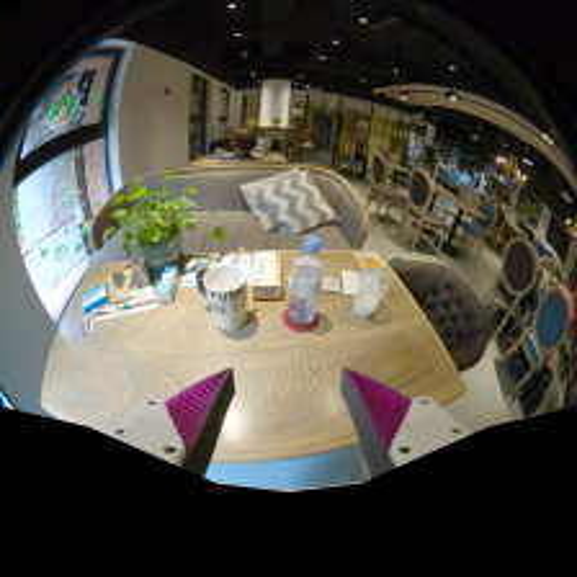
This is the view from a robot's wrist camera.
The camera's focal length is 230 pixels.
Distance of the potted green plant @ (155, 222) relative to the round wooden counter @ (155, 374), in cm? Approx. 38.5 cm.
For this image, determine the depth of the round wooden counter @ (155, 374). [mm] Approx. 386 mm.
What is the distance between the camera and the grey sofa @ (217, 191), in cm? Approx. 142.1 cm.
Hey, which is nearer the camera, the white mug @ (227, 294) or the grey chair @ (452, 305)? The white mug.
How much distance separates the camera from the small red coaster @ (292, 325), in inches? Approx. 20.9 in.
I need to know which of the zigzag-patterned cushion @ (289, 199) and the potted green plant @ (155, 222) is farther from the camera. The zigzag-patterned cushion.
